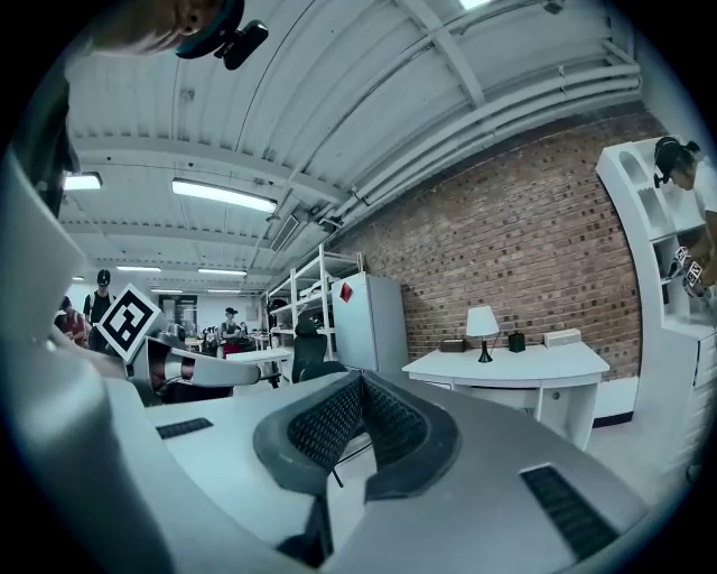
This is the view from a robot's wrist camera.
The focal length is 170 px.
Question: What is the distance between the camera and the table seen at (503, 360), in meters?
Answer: 0.9 m

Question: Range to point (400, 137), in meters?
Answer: 1.5 m

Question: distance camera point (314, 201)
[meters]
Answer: 2.4 m

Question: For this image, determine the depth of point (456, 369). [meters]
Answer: 0.9 m

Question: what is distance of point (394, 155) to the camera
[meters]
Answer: 1.7 m

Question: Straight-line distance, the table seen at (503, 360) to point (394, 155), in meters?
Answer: 2.3 m

